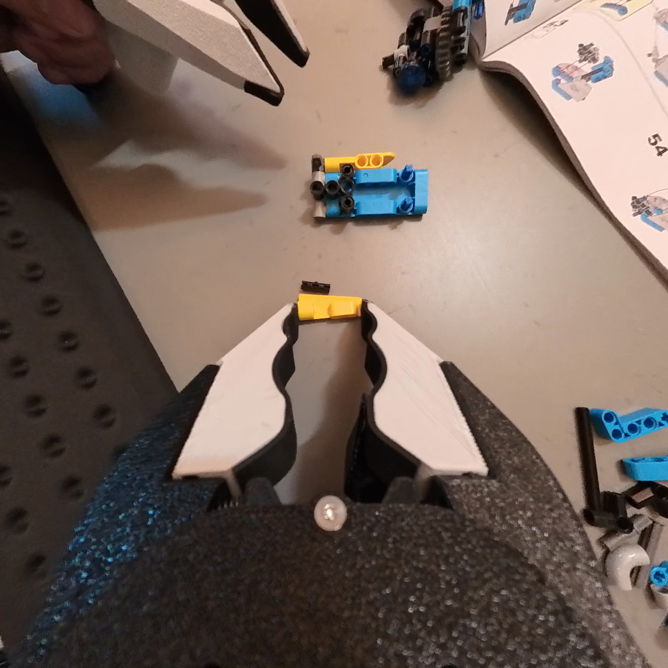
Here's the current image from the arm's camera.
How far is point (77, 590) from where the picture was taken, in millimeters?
About 46 millimeters from the camera.
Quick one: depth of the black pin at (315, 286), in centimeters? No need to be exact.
It's roughly 16 centimeters from the lens.
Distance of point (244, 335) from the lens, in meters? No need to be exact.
About 0.16 meters from the camera.
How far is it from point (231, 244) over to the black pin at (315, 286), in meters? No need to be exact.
0.06 meters
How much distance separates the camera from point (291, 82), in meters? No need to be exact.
About 0.18 meters from the camera.
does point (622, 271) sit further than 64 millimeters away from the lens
yes
